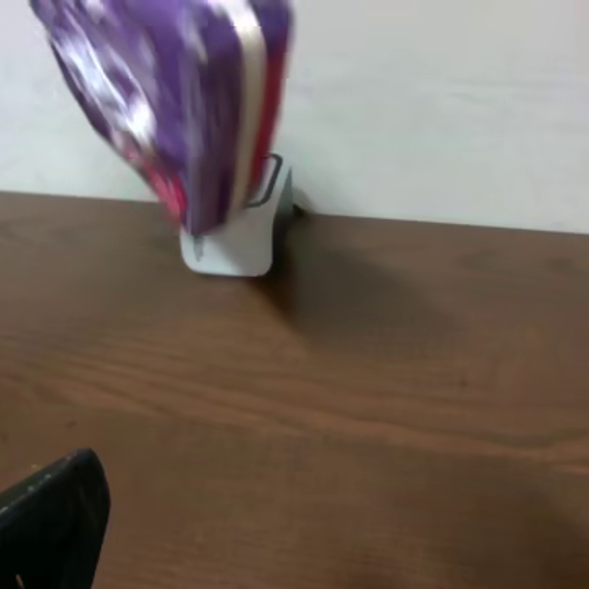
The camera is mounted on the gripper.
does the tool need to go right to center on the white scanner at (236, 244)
No.

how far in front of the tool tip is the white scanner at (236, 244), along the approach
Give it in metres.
0.378m.

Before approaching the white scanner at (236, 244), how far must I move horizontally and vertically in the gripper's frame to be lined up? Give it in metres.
Left 0.113m, then down 0.087m.

